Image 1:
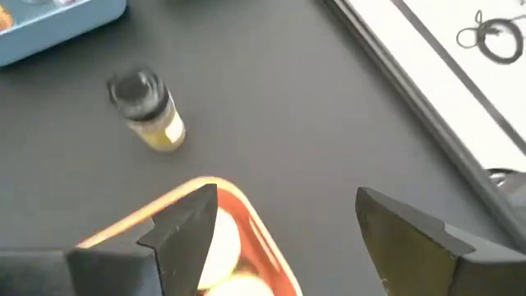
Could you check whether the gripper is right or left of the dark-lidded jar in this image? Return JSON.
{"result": "right"}

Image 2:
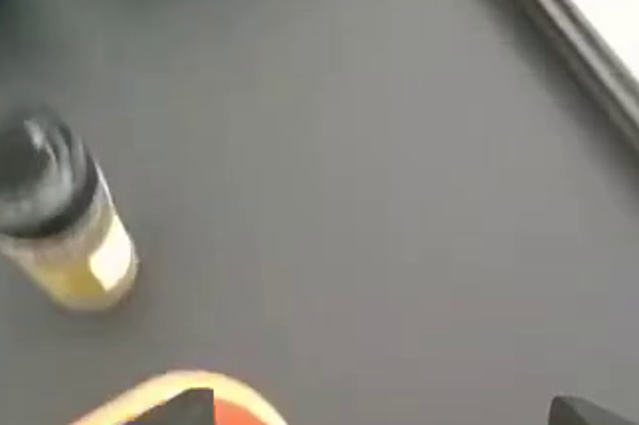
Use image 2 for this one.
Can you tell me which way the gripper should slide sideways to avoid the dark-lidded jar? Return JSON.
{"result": "right"}

